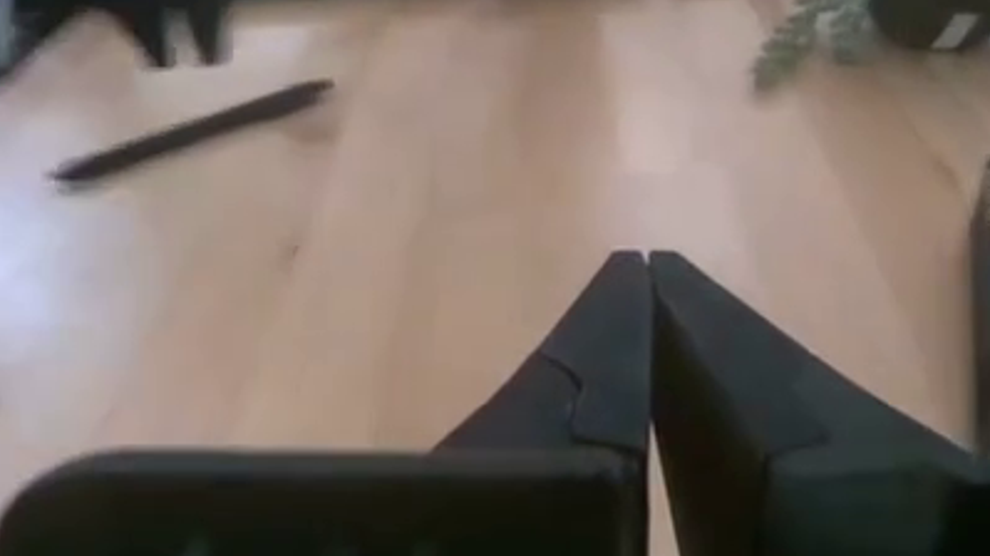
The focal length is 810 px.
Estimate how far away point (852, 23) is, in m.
0.443
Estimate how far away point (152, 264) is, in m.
0.342
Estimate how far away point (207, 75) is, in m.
0.483
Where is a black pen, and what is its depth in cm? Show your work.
Position in the image: (187, 135)
Opposite edges: (58, 180), (332, 86)
Size in the image = sqrt((332 - 58)^2 + (180 - 86)^2) = 290 px
Actual size ≈ 14.2 cm
Depth = focal length * actual size / size in the image = 810 * 14.2 / 290 = 39.7 cm
